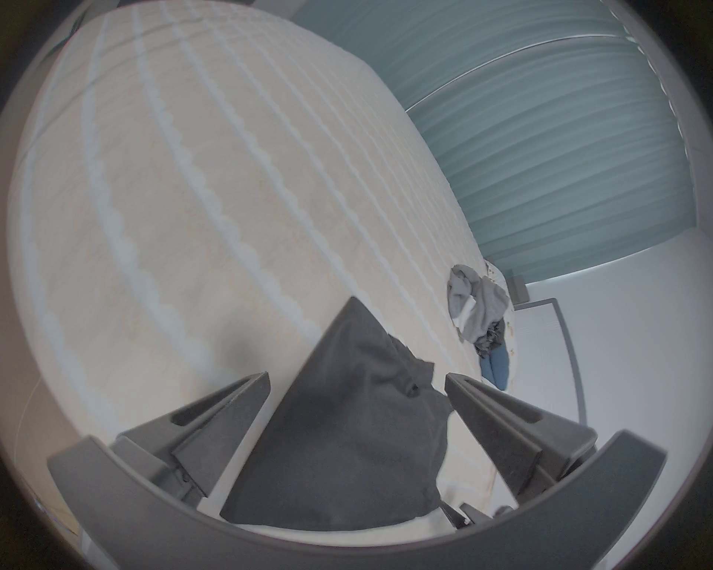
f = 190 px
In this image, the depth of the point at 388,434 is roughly 18.4 cm.
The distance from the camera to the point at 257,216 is 16.1 cm.
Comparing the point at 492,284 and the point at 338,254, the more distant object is the point at 492,284.
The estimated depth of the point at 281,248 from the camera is 17.2 cm.
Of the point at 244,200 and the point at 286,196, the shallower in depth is the point at 244,200.
